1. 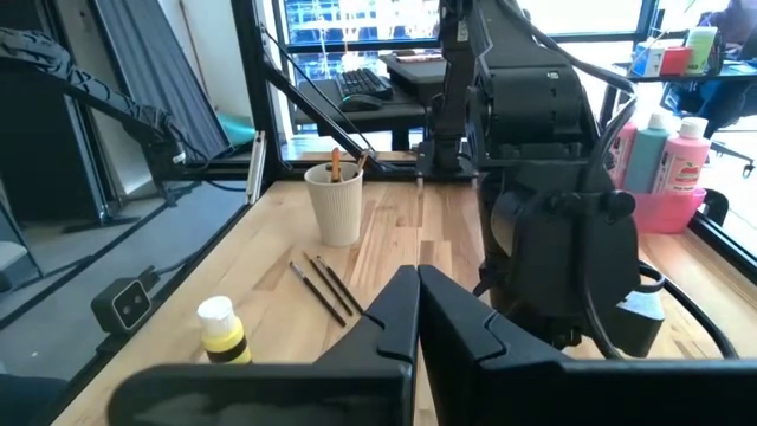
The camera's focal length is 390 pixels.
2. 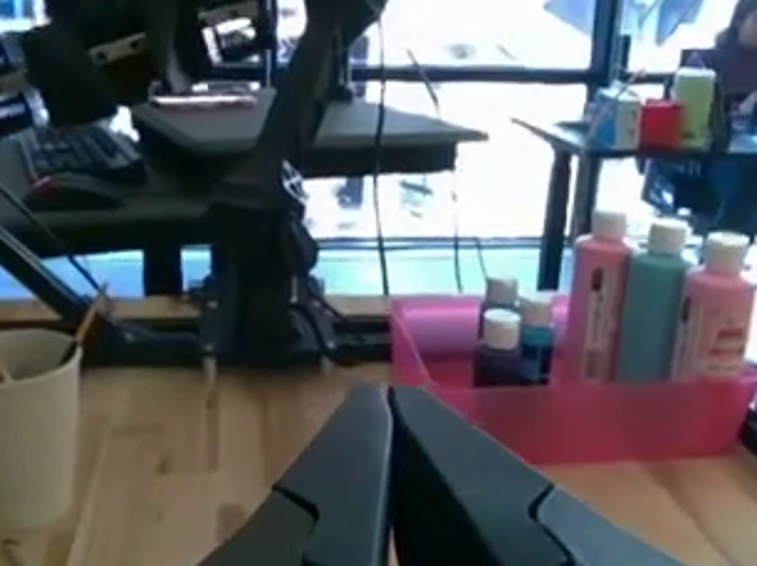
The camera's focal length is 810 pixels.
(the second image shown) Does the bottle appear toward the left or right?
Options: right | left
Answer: right
